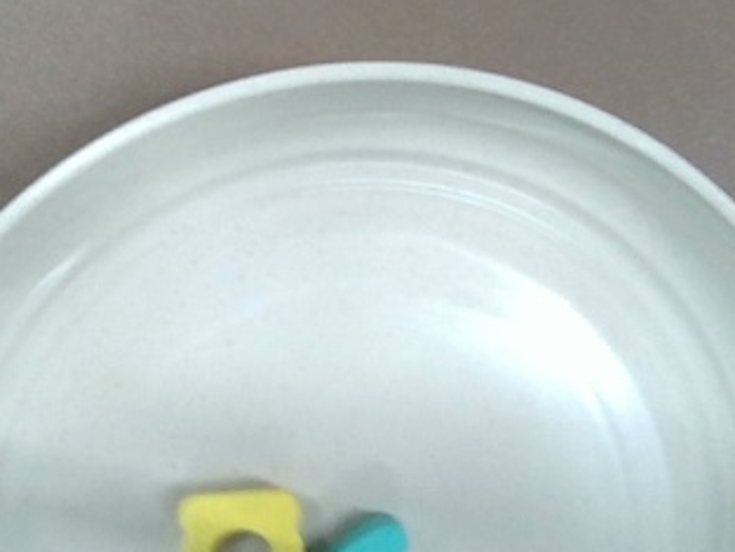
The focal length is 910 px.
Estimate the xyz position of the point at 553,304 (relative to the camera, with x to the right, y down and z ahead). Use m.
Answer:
(0.037, 0.006, 0.186)

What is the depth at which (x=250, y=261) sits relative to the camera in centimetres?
17.8

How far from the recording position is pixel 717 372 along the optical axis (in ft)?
0.605

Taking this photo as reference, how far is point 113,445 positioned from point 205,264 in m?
0.041

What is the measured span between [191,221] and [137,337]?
0.025m

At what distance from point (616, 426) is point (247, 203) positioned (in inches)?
3.50

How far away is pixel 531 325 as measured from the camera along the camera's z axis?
187 millimetres

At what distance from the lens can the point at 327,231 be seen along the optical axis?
0.586 ft

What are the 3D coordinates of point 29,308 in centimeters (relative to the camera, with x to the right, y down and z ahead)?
(-6.2, 0.6, 16.4)

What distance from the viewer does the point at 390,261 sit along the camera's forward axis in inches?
7.17

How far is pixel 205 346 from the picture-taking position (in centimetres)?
17.9

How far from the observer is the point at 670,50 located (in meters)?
0.193

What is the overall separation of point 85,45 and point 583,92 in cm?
10.1

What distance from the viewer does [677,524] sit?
0.192 metres

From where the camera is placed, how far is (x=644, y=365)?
0.615 ft

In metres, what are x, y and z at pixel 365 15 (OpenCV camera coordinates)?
(-0.001, -0.052, 0.184)

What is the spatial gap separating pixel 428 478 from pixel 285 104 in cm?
8.1

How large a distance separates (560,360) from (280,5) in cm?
9.1
